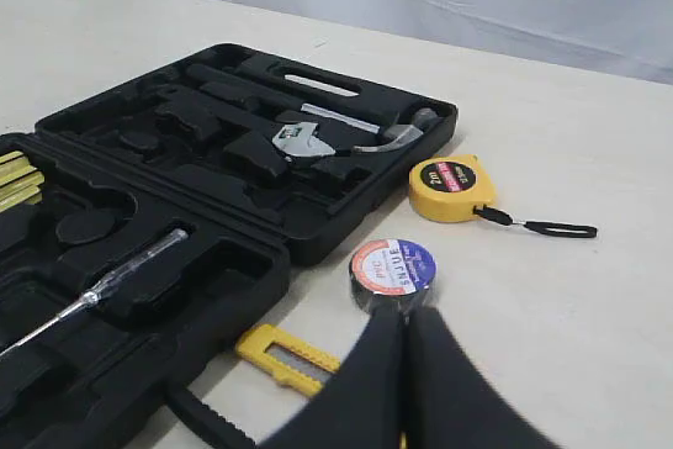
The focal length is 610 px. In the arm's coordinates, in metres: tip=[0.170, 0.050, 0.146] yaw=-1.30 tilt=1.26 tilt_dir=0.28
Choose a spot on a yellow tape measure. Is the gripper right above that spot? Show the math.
Yellow tape measure: at (448, 186)
Spot straight below the gripper: below the picture
Error right in the picture ≈ 0.044 m
Error up in the picture ≈ 0.282 m
Picture right, in the arm's axes = (cos(yaw), sin(yaw)) = (cos(-1.30), sin(-1.30)) = (0.267, -0.964)
Picture up, in the arm's axes = (-sin(yaw), cos(yaw)) = (0.964, 0.267)
Move = error right × picture right + error up × picture up = 0.044 × (0.267, -0.964) + 0.282 × (0.964, 0.267) = (0.284, 0.033) m
Goal = tip + move = (0.170, 0.050) + (0.284, 0.033) = (0.454, 0.083) m
Length of the move = √(0.284² + 0.033²) = 0.286 m
Lined up (within 0.02 m)? 0.286 ≥ 0.02, so no
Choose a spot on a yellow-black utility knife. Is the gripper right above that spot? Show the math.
Yellow-black utility knife: at (287, 354)
Spot straight below the gripper: below the picture
Error right in the picture ≈ -0.057 m
Error up in the picture ≈ 0.140 m
Picture right, in the arm's axes = (cos(yaw), sin(yaw)) = (cos(-1.30), sin(-1.30)) = (0.267, -0.964)
Picture up, in the arm's axes = (-sin(yaw), cos(yaw)) = (0.964, 0.267)
Move = error right × picture right + error up × picture up = -0.057 × (0.267, -0.964) + 0.140 × (0.964, 0.267) = (0.120, 0.092) m
Goal = tip + move = (0.170, 0.050) + (0.120, 0.092) = (0.290, 0.142) m
Length of the move = √(0.120² + 0.092²) = 0.151 m
Lined up (within 0.02 m)? 0.151 ≥ 0.02, so no
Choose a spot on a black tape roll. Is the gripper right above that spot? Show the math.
Black tape roll: at (392, 271)
Spot straight below the gripper: below the picture
Error right in the picture ≈ 0.002 m
Error up in the picture ≈ 0.190 m
Picture right, in the arm's axes = (cos(yaw), sin(yaw)) = (cos(-1.30), sin(-1.30)) = (0.267, -0.964)
Picture up, in the arm's axes = (-sin(yaw), cos(yaw)) = (0.964, 0.267)
Move = error right × picture right + error up × picture up = 0.002 × (0.267, -0.964) + 0.190 × (0.964, 0.267) = (0.184, 0.049) m
Goal = tip + move = (0.170, 0.050) + (0.184, 0.049) = (0.354, 0.099) m
Length of the move = √(0.184² + 0.049²) = 0.190 m
Lined up (within 0.02 m)? 0.190 ≥ 0.02, so no
